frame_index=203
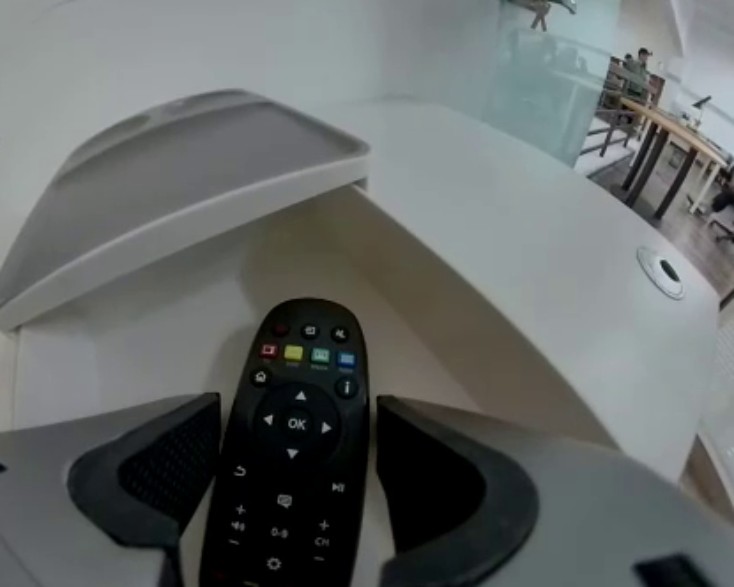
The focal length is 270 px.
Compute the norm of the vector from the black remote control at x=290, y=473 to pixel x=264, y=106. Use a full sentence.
As the crow flies, the black remote control at x=290, y=473 to pixel x=264, y=106 is 23 centimeters.
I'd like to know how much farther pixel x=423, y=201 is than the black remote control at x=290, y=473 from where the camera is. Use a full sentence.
The extra depth of pixel x=423, y=201 over the black remote control at x=290, y=473 is 14 centimeters.
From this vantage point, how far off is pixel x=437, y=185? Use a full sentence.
The z-distance from the camera to pixel x=437, y=185 is 25 centimeters.
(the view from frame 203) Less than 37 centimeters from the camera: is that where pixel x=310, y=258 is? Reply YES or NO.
YES.
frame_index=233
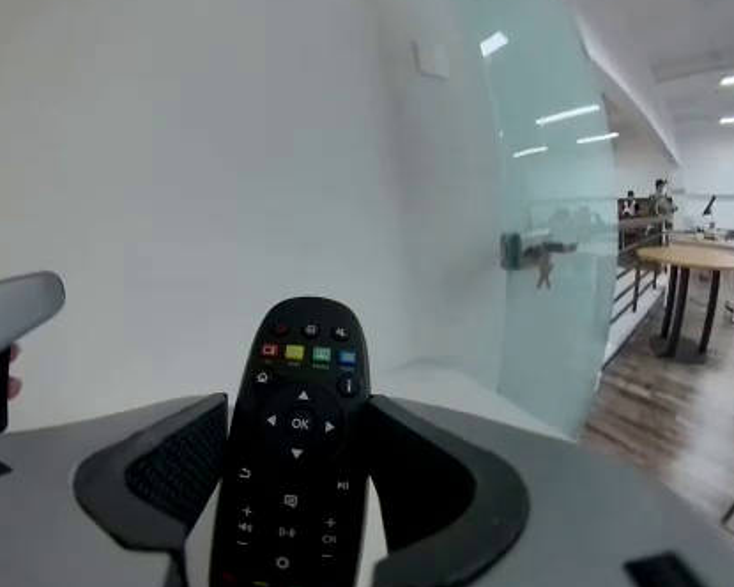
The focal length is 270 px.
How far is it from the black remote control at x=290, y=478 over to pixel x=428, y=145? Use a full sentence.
Measured point to point, the black remote control at x=290, y=478 and pixel x=428, y=145 are 62 centimeters apart.
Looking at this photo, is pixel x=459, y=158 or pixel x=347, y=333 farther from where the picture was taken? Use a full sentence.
Between pixel x=347, y=333 and pixel x=459, y=158, the one that lies farther from the camera is pixel x=459, y=158.
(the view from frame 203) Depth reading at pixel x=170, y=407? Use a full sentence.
Measured from the camera, pixel x=170, y=407 is 8 centimeters away.
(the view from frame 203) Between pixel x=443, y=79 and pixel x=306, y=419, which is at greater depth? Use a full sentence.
Between pixel x=443, y=79 and pixel x=306, y=419, the one lying at greater depth is pixel x=443, y=79.
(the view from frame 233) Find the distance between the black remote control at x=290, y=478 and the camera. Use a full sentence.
Looking through the camera, the black remote control at x=290, y=478 is about 9 centimeters away.
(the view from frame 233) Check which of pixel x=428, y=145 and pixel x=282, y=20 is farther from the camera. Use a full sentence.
Measured from the camera, the farther of pixel x=428, y=145 and pixel x=282, y=20 is pixel x=428, y=145.
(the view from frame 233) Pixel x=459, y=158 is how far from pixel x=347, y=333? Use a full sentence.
Between pixel x=347, y=333 and pixel x=459, y=158, the distance is 62 centimeters.
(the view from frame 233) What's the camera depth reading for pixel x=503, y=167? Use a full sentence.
The depth of pixel x=503, y=167 is 64 centimeters.
